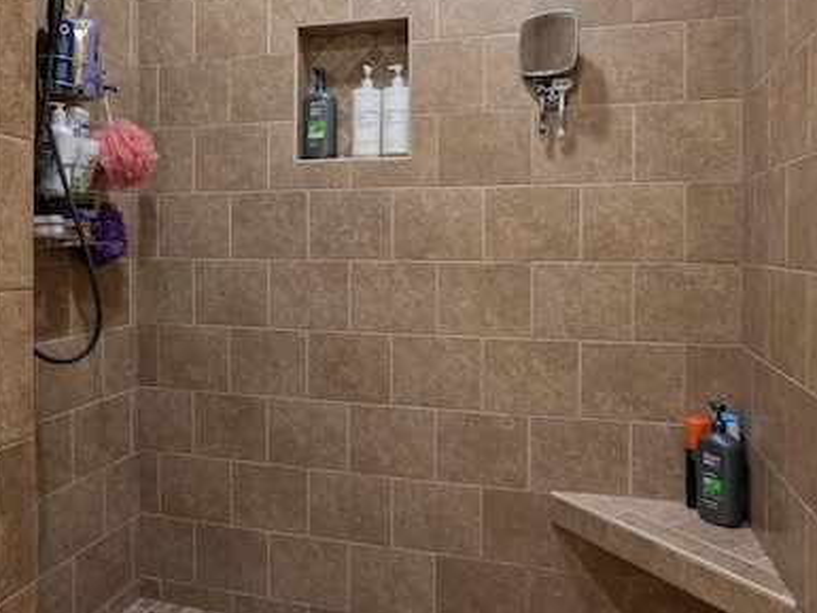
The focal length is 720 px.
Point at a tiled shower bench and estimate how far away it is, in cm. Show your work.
Position in the image: (686, 554)
Edge pixels: (552, 493), (794, 607)
Apparent span = √((794 − 552)² + (607 − 493)²) = 268 px
Physical span ≈ 52.1 cm
Depth = focal length × physical span ÷ apparent span = 720 × 52.1 ÷ 268 = 140.0 cm
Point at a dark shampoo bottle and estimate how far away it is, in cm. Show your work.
Position in the image: (720, 474)
Edge pixels: (716, 401), (724, 524)
Apparent span = √((724 − 716)² + (524 − 401)²) = 123 px
Physical span ≈ 25.4 cm
Depth = focal length × physical span ÷ apparent span = 720 × 25.4 ÷ 123 = 148.7 cm
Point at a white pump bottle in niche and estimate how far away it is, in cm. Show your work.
Position in the image: (395, 115)
Edge pixels: (393, 153), (397, 64)
Apparent span = √((397 − 393)² + (153 − 64)²) = 89 px
Physical span ≈ 21.9 cm
Depth = focal length × physical span ÷ apparent span = 720 × 21.9 ÷ 89 = 177.2 cm
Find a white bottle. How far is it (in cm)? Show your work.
Position in the image: (60, 153)
Edge pixels: (56, 196), (62, 104)
Apparent span = √((62 − 56)² + (196 − 104)²) = 92 px
Physical span ≈ 19.3 cm
Depth = focal length × physical span ÷ apparent span = 720 × 19.3 ÷ 92 = 151.0 cm
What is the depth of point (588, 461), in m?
1.640
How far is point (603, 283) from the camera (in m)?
1.635
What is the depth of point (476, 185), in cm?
170.3
